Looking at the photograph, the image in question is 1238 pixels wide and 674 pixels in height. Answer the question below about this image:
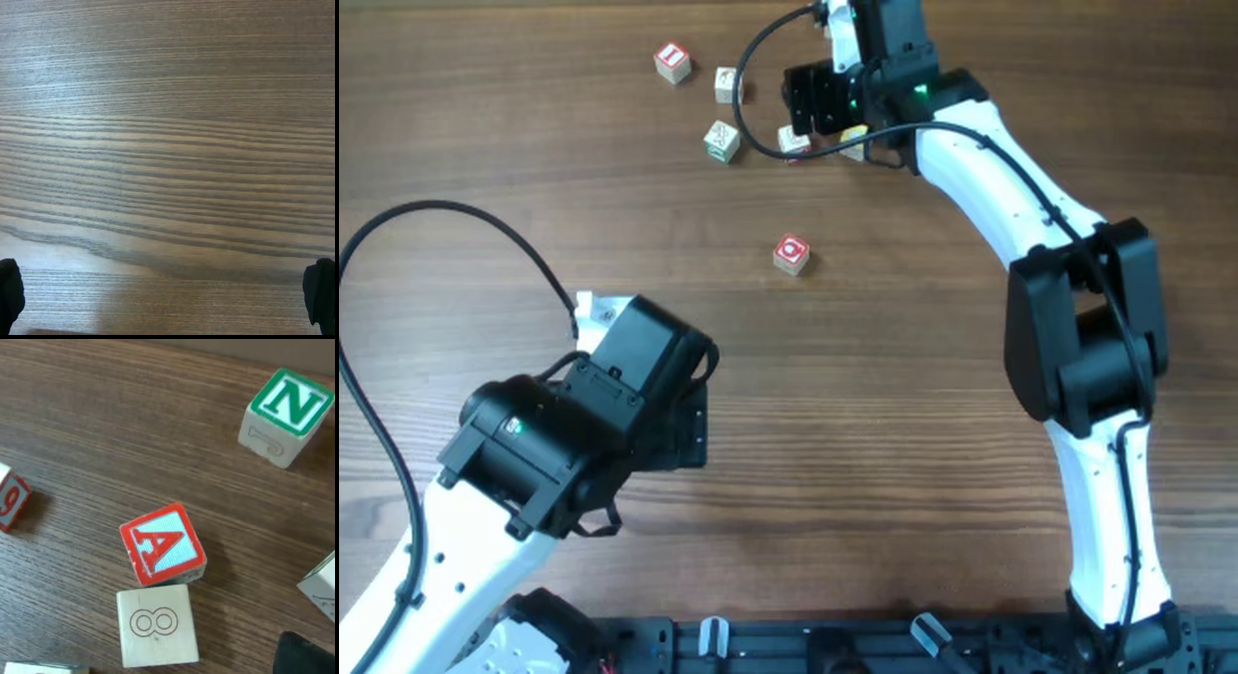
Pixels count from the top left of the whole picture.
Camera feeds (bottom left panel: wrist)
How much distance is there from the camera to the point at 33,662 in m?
0.152

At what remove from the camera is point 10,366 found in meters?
0.235

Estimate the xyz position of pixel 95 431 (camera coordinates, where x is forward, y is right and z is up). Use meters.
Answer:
(0.214, -0.043, 0.044)

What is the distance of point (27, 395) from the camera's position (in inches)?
8.90

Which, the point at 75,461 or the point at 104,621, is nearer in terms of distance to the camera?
the point at 104,621

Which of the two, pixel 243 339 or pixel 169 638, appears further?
pixel 243 339

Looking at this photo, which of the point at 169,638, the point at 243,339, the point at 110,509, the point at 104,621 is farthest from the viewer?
the point at 243,339

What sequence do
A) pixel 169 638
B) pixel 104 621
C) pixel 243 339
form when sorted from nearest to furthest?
pixel 169 638, pixel 104 621, pixel 243 339

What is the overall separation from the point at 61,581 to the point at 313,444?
0.149 m

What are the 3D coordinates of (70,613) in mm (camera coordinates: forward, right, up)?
(176, -48, -53)

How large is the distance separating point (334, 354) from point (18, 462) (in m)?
0.183

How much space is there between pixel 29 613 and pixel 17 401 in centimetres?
13.3

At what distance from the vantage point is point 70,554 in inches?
7.35

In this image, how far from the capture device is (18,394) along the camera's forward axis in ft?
0.744

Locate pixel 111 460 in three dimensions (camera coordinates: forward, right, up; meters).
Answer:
(0.206, -0.032, 0.026)

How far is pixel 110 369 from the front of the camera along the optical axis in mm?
231

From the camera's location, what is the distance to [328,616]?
170 mm

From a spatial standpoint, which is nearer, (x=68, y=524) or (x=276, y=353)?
(x=68, y=524)

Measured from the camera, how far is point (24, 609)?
176 millimetres

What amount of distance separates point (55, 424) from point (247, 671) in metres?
0.168

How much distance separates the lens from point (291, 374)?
0.606 feet

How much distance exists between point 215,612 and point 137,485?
0.250 ft

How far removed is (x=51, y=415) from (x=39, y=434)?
1.5 cm
